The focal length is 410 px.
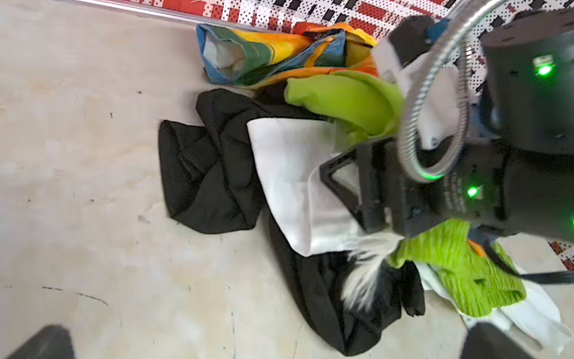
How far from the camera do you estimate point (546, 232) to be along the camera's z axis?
0.249 meters

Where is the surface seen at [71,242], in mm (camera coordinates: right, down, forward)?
(-169, 44, 321)

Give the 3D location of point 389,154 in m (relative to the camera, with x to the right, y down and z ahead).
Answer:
(0.074, -0.019, 0.300)

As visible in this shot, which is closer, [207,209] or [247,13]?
[207,209]

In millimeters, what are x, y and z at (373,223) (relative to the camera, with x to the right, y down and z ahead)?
(64, 28, 318)

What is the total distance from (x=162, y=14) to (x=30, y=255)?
394 millimetres

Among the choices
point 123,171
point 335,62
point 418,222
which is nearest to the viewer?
point 418,222

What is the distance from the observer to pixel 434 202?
11.84 inches

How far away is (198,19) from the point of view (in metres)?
0.615

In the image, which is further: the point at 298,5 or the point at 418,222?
the point at 298,5

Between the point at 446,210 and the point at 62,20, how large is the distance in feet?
1.417

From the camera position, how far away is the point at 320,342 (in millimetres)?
394

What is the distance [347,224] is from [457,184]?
0.122m

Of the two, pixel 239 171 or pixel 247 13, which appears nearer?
pixel 239 171

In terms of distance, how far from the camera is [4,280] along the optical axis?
0.939 feet

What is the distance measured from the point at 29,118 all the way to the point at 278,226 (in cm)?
25.1

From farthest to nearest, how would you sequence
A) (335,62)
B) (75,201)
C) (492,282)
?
(335,62), (492,282), (75,201)

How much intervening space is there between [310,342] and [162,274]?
0.144m

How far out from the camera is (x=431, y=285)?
19.42 inches

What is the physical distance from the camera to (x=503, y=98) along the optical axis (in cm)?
22.7

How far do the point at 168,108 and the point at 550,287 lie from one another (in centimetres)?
59.4

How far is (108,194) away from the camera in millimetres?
358

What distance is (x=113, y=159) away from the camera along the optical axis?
1.243 ft
